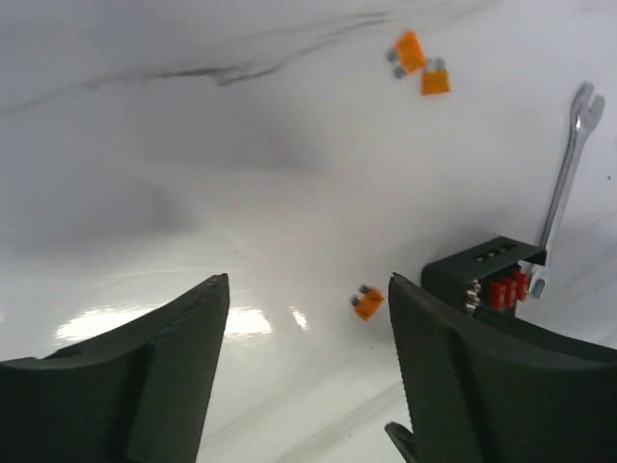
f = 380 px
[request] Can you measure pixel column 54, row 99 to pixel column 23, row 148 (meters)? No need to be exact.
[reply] ~0.02 m
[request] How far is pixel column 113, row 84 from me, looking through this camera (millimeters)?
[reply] 141 mm or so.
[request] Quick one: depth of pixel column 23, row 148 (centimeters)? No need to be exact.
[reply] Its depth is about 13 cm.
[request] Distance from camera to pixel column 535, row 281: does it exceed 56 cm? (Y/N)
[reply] N
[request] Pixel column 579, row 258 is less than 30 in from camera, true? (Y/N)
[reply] Y
